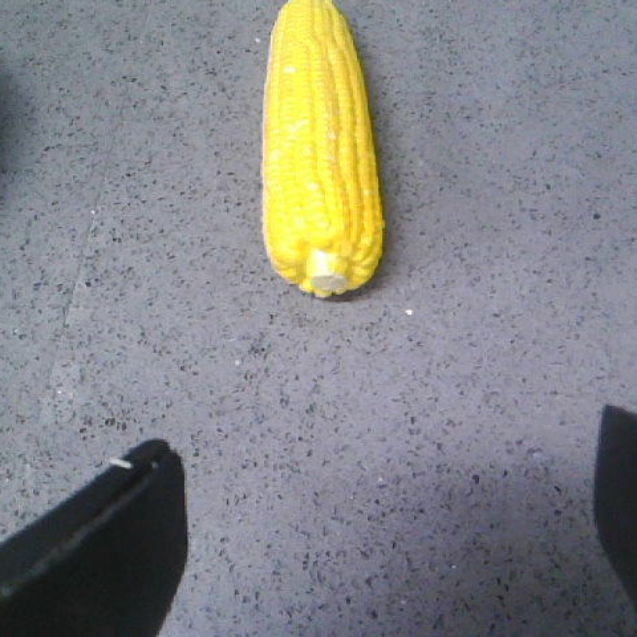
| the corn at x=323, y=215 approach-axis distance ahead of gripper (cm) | 15.2 |
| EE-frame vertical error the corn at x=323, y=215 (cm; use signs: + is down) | -1.4 |
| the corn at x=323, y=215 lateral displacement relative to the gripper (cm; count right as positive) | -2.7 |
